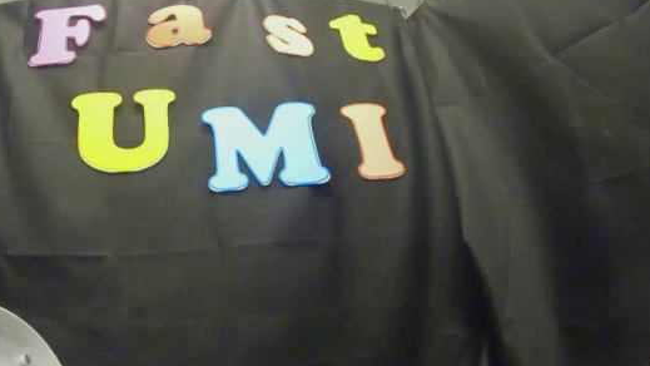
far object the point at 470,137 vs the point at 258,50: The point at 258,50
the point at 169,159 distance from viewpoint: 46.9 inches
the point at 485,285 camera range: 43.3 inches
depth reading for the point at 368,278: 48.6 inches
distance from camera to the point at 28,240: 35.3 inches
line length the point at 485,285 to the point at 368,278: 14.5 inches
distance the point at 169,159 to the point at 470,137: 38.0 inches
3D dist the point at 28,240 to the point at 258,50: 44.0 inches
